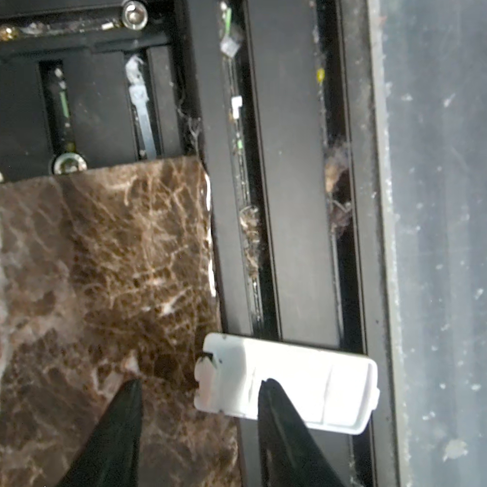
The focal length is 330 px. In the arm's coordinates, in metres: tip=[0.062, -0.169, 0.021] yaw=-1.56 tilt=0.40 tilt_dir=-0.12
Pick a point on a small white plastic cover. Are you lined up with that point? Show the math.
Small white plastic cover: at (328, 381)
Spot straight below the gripper: (192, 371)
Offset right in the picture ≈ 0.047 m
Offset up in the picture ≈ -0.005 m
Picture right, in the arm's axes = (cos(yaw), sin(yaw)) = (cos(-1.56), sin(-1.56)) = (0.011, -1.000)
Picture up, in the arm's axes = (-sin(yaw), cos(yaw)) = (1.000, 0.011)
Move = offset right * picture right + offset up * picture up = 0.047 * (0.011, -1.000) + (-0.005) * (1.000, 0.011) = (-0.004, -0.047) m
New position = tip + move = (0.062, -0.169) + (-0.004, -0.047) = (0.058, -0.216) m
Length of the move = sqrt((-0.004)^2 + (-0.047)^2) = 0.047 m
Lined up (within 0.02 m)? 0.047 >= 0.02, so no
